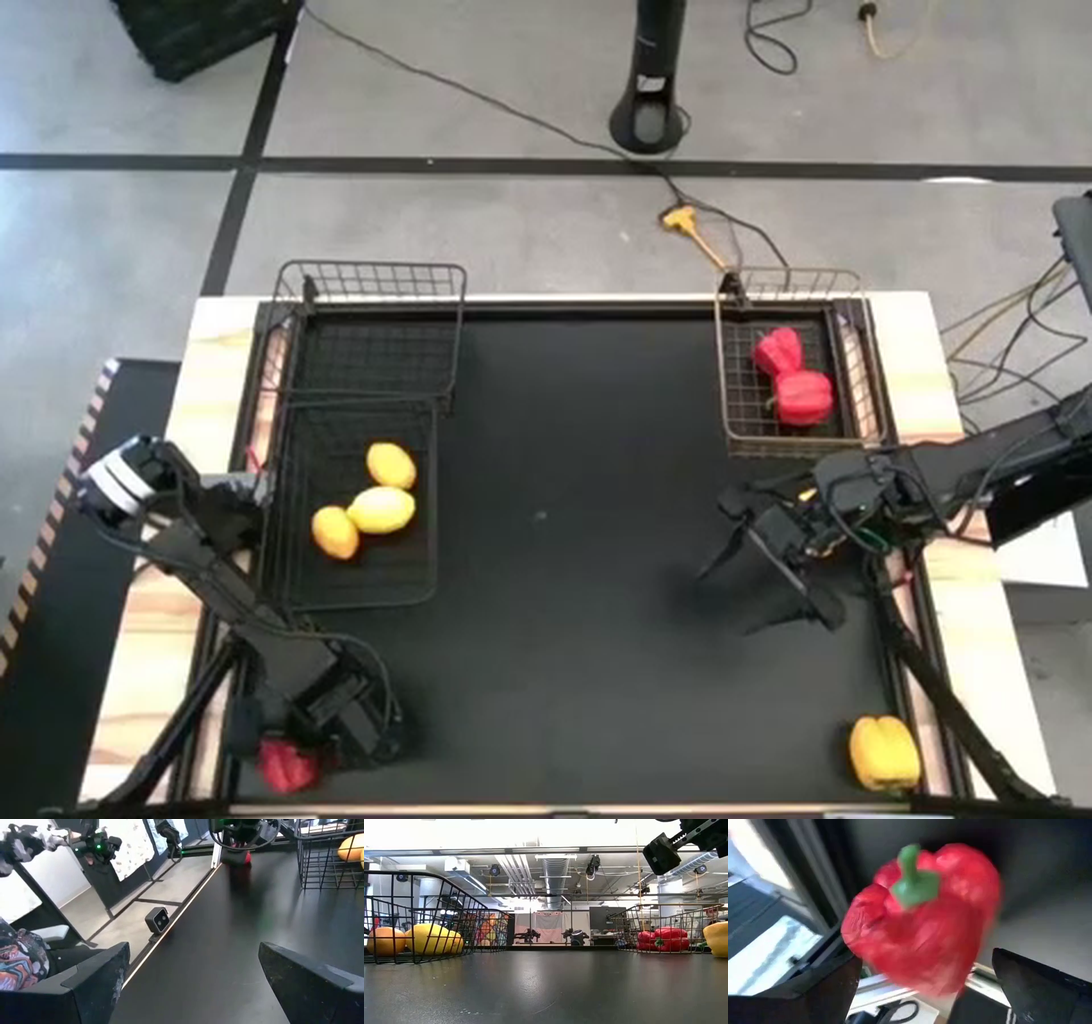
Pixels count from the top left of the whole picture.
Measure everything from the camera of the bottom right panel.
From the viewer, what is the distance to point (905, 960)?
7.9 centimetres

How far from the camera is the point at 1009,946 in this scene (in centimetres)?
13.0

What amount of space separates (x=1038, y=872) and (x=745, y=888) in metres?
3.485

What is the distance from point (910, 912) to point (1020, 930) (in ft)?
0.260

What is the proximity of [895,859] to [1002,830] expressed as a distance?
6.7 centimetres

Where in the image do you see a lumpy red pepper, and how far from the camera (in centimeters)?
(926,927), 7.4 centimeters

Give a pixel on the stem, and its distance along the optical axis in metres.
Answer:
(913, 879), 0.073 metres

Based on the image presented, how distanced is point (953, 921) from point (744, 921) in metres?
3.290

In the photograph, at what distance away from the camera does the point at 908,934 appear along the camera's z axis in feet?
0.251

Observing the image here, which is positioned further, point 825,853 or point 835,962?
point 825,853

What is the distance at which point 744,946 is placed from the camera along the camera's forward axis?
7.697ft

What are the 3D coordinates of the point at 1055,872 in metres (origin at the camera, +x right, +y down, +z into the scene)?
(0.065, -0.023, 0.083)

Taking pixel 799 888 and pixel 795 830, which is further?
pixel 799 888

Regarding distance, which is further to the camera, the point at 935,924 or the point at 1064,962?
the point at 1064,962

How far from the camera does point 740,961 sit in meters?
2.279

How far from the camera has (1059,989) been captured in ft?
0.208

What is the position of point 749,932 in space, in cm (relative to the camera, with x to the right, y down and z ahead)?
(-217.3, 11.7, 243.9)

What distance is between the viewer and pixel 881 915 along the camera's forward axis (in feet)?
0.281

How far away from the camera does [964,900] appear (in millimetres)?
78
